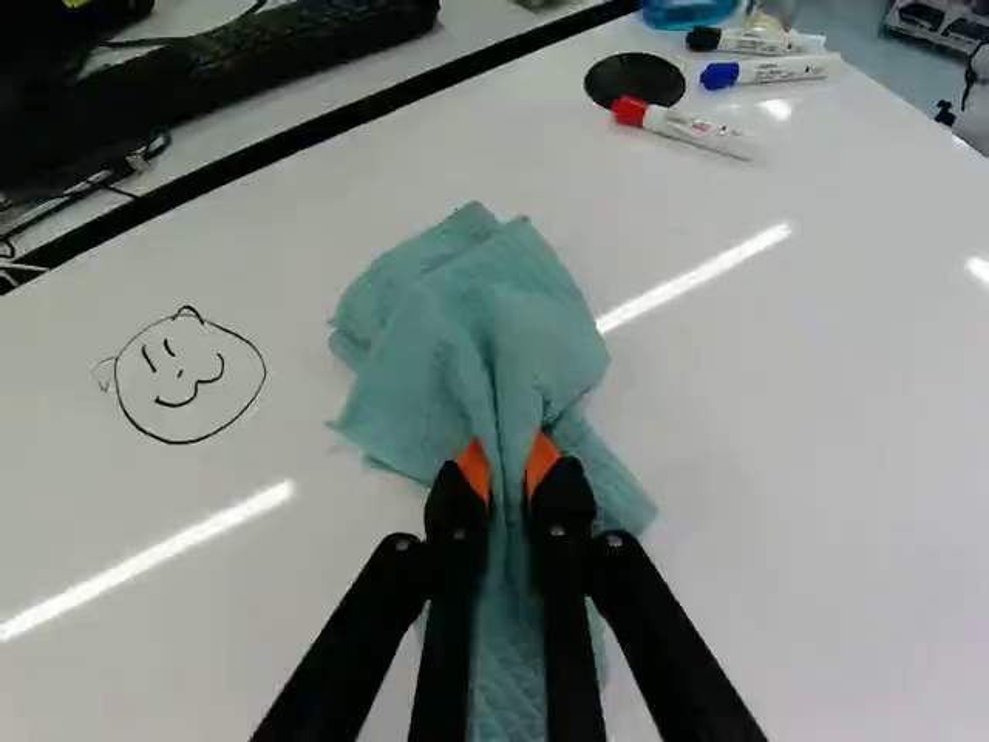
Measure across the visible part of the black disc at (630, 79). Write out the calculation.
True size ≈ 9.0 cm
Endpoints: (584, 81), (683, 78)
Apparent size = √((683 − 584)² + (81 − 78)²) = 99 px
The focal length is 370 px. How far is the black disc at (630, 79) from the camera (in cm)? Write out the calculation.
Depth = focal length × true size / apparent size = 370 × 9.0 / 99 = 33.6 cm
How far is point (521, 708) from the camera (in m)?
0.139
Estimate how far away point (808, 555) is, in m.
0.188
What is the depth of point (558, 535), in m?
0.125
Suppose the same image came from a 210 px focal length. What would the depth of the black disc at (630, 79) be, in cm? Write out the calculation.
Depth = focal length × true size / apparent size = 210 × 9.0 / 99 = 19.1 cm
